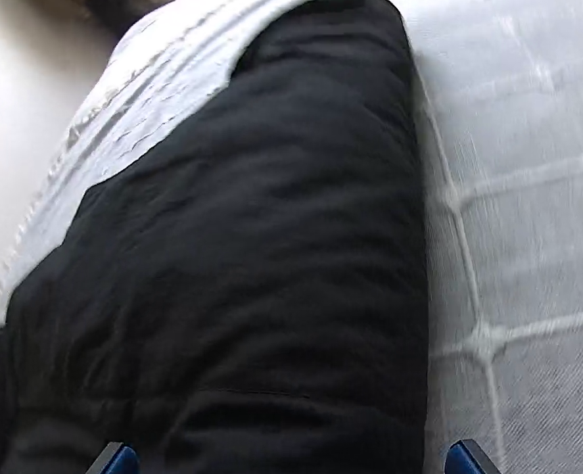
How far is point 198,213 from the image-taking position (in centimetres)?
16.2

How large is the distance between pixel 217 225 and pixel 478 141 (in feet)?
0.48

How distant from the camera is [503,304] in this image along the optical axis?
150 mm

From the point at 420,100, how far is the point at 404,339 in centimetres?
17.8

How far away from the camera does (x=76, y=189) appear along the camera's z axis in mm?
678

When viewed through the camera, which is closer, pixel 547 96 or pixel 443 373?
pixel 443 373

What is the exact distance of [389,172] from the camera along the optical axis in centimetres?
16.2

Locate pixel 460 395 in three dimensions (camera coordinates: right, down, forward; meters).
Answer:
(0.067, 0.060, 0.141)

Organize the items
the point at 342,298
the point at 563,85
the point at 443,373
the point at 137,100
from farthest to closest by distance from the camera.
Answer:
the point at 137,100 → the point at 563,85 → the point at 443,373 → the point at 342,298

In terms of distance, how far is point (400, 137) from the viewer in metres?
0.18

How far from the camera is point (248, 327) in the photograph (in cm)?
12.8

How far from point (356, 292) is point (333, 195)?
0.127 feet

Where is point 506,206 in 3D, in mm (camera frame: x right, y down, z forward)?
(100, -19, 172)

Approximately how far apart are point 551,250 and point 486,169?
58 millimetres

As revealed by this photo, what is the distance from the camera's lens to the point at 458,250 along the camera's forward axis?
176 mm

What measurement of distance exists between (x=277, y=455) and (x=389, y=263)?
7.5 cm

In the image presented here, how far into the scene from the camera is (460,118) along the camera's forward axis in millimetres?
218

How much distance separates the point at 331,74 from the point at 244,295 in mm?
123

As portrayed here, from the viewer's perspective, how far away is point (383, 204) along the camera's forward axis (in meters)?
0.15

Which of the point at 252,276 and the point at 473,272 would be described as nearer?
the point at 252,276

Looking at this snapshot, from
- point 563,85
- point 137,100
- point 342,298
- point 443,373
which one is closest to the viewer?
point 342,298

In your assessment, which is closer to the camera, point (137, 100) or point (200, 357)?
point (200, 357)

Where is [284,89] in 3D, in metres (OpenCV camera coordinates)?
(-0.003, -0.073, 0.190)
